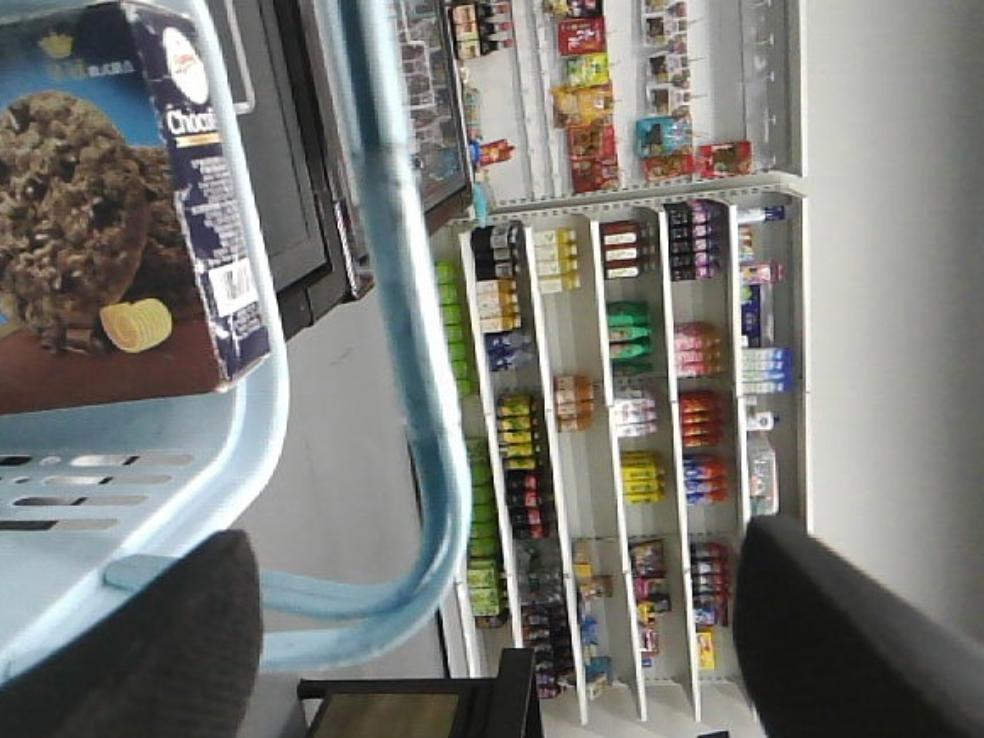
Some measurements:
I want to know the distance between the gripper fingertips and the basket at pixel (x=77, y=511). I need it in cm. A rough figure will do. Roughly 19 cm.
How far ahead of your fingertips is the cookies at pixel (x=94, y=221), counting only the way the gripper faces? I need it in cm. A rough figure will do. Roughly 17 cm.
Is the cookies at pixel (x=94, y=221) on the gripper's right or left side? Left.
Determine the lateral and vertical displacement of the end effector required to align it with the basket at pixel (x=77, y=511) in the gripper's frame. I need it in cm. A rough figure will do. 13 cm left and 6 cm down.
